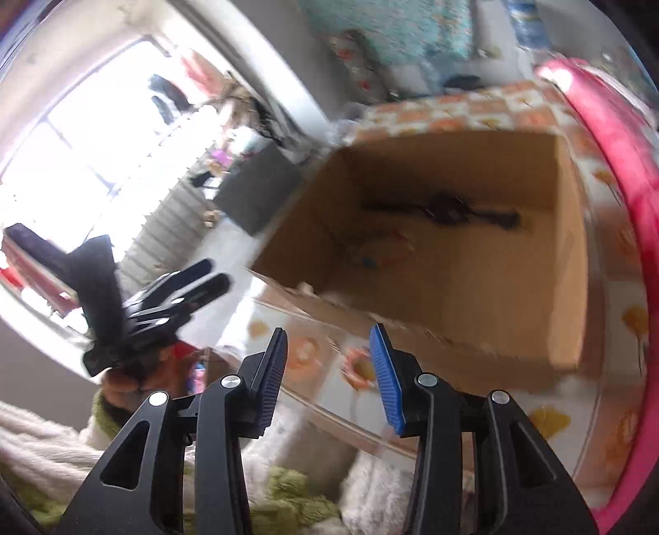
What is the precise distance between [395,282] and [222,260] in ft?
5.456

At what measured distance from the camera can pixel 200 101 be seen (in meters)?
1.776

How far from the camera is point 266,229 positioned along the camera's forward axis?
1.612 meters

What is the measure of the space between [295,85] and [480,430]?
1.886m

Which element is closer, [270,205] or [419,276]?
[419,276]

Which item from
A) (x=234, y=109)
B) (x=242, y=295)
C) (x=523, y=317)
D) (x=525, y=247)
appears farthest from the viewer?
(x=234, y=109)

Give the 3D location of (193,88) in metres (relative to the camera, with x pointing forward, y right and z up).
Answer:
(1.629, -1.226, 1.688)

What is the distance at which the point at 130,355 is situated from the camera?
0.489 feet

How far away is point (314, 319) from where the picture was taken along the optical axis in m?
0.337

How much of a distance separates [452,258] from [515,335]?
11.8 centimetres

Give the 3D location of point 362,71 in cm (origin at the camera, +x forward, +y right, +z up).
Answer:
(141.5, 26.0, 147.3)

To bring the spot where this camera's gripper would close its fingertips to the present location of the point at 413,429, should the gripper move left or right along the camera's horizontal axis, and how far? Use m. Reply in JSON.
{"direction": "right", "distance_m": 0.026}

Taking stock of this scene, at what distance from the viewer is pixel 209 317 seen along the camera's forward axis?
4.907 ft

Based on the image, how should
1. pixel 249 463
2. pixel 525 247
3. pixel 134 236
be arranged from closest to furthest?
1. pixel 525 247
2. pixel 249 463
3. pixel 134 236

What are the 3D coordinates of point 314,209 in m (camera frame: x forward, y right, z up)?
(0.328, -0.017, 0.083)

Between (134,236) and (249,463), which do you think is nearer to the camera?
(249,463)

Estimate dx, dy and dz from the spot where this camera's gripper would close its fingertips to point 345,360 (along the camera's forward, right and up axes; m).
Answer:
(0.149, 0.020, -0.064)

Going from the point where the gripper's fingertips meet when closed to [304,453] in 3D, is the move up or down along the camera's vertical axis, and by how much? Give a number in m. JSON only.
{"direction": "down", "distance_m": 0.197}

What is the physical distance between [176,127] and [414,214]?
2.604 meters

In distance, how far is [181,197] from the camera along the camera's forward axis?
2123 mm

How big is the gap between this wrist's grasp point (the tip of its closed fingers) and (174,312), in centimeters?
12.2

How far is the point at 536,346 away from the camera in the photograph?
168 mm

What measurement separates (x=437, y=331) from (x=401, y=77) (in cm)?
206.3

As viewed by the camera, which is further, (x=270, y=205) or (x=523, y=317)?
(x=270, y=205)

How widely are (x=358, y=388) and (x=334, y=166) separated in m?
0.294

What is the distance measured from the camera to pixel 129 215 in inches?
71.40

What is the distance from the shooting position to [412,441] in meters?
0.187
